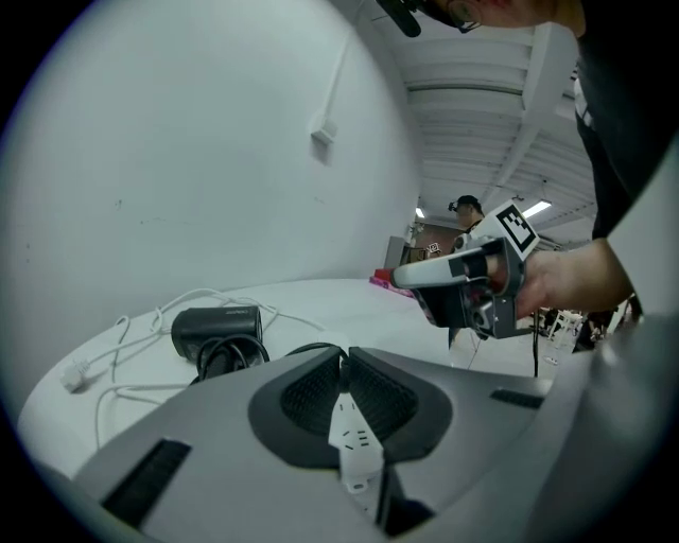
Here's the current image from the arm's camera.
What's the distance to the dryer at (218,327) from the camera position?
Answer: 162 millimeters.
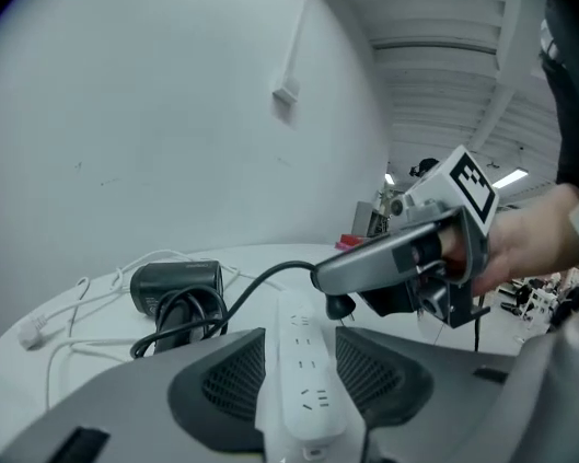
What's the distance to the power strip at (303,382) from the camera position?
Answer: 114 millimeters.
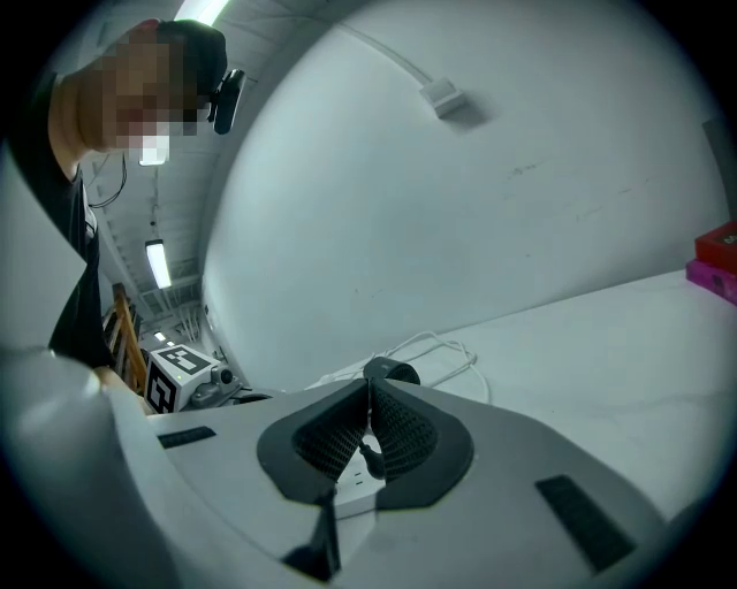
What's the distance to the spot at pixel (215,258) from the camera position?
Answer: 1456 millimeters.
